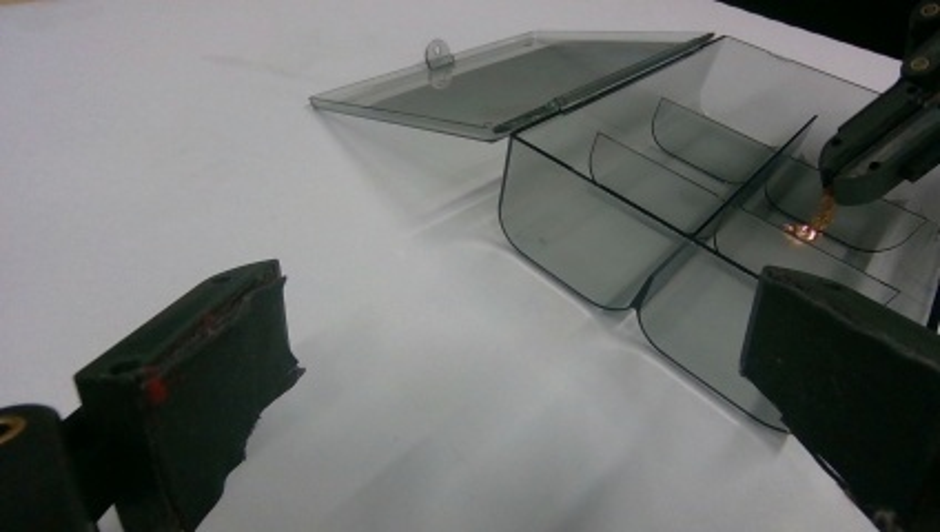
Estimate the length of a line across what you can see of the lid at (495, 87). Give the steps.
Actual size ≈ 15.8 cm
Edges: (316, 104), (640, 75)
Size in pixels = √((640 − 316)² + (104 − 75)²) = 325 px
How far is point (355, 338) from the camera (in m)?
0.150
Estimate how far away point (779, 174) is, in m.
0.241
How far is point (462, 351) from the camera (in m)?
0.151
